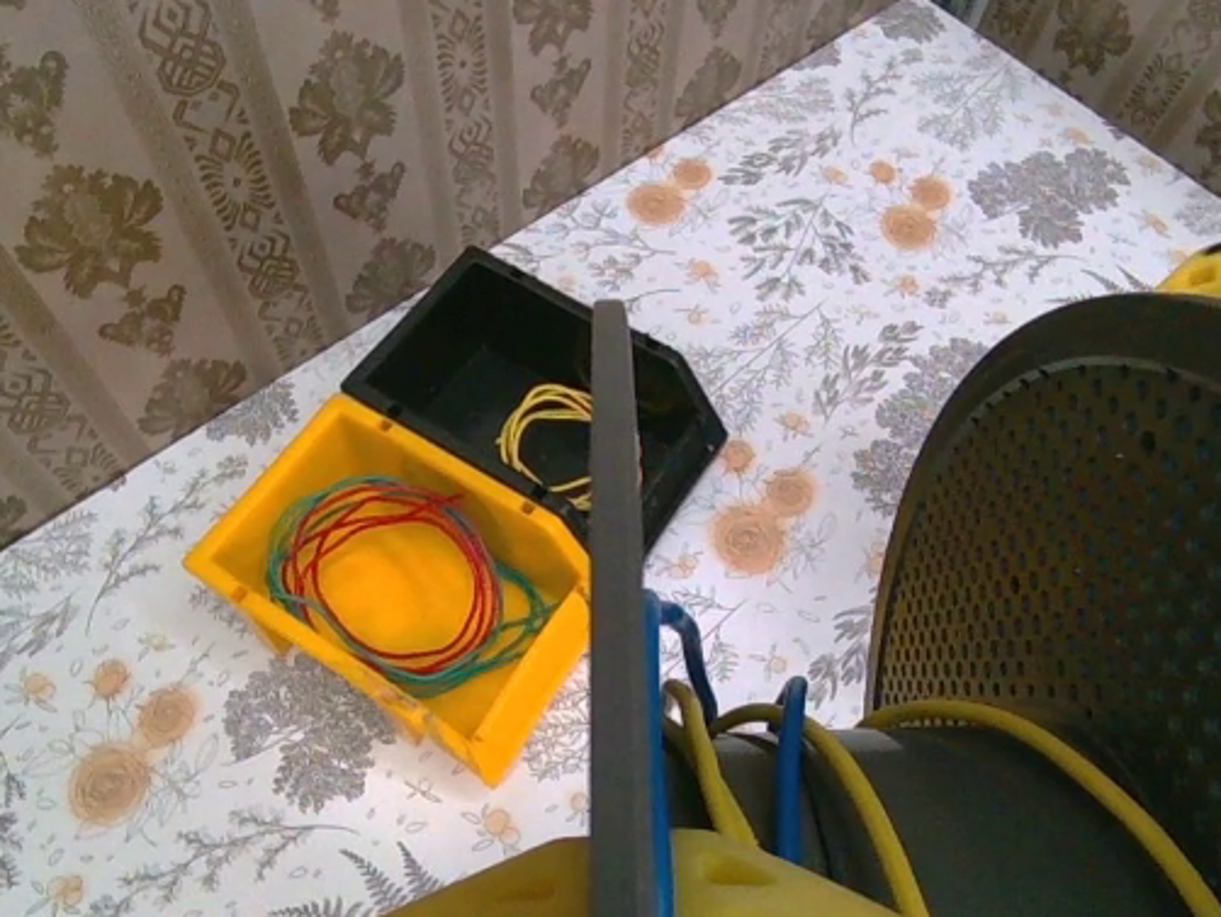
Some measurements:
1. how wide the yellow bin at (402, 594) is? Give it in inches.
To grasp the yellow bin at (402, 594), the gripper must open about 4.7 inches.
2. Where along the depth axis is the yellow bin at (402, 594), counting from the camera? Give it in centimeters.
Along the camera's viewing axis, the yellow bin at (402, 594) is 53.0 centimeters out.
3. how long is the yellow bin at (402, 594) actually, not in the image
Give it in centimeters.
Measured end to end, the yellow bin at (402, 594) is approximately 18.3 centimeters.
